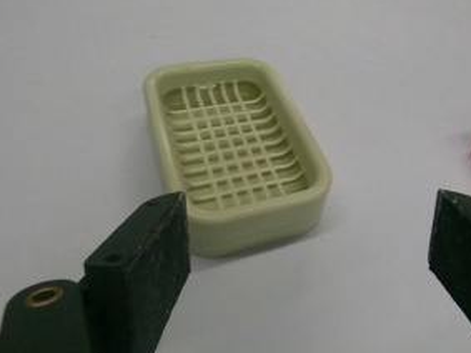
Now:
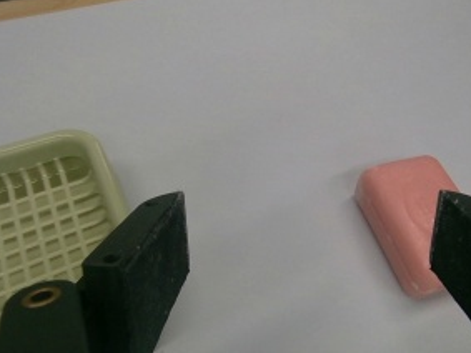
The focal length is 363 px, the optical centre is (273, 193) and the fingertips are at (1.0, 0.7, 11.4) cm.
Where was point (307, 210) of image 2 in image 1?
[433, 156]
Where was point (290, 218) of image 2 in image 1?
[419, 160]
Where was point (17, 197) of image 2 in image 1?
[205, 104]
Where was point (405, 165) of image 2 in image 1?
out of view
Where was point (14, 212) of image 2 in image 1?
[204, 114]
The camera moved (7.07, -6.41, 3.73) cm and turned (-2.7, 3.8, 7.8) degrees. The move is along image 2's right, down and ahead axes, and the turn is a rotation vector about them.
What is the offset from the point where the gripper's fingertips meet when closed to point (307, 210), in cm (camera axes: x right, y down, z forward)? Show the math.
Same point in image 1: (433, 156)
Lens distortion: small
Without the rotation = (433, 156) rotated by (2.7, -3.8, -7.8) degrees = (399, 120)
Disparity in x = 399 - 307 = 92 px
Pixels from centre = 399 - 273 = 126 px
Depth = (focal length * move right - pixels from centre * move ahead) / disparity = (363 * 7.07 - 126 * 3.73) / 92 = (2566.41 - 469.98) / 92 = 2096.43 / 92 = 22.8 cm
Right of the camera = (x - centre x) * depth / focal length = (307 - 273) * 22.8 / 363 = 2.1 cm
Down from the camera = (y - centre y) * depth / focal length = (210 - 193) * 22.8 / 363 = 1.1 cm
Offset = (right, down, depth) - fingertips = (2.1, 1.1, 22.8) - (1.0, 0.7, 11.4) = (1.1, 0.4, 11.4) cm
Would closing now pinch that exact spot? no
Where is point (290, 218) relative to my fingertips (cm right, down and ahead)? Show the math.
Same point in image 1: (419, 160)
Lens distortion: small
Without the rotation = (419, 160) rotated by (2.7, -3.8, -7.8) degrees = (386, 126)
Disparity in x = 386 - 290 = 96 px
Pixels from centre = 386 - 273 = 113 px
Depth = (focal length * move right - pixels from centre * move ahead) / disparity = (363 * 7.07 - 113 * 3.73) / 96 = (2566.41 - 421.49) / 96 = 2144.92 / 96 = 22.3 cm
Right of the camera = (x - centre x) * depth / focal length = (290 - 273) * 22.3 / 363 = 1.0 cm
Down from the camera = (y - centre y) * depth / focal length = (218 - 193) * 22.3 / 363 = 1.5 cm
Offset = (right, down, depth) - fingertips = (1.0, 1.5, 22.3) - (1.0, 0.7, 11.4) = (0.0, 0.8, 10.9) cm
Would closing now pinch that exact spot? no
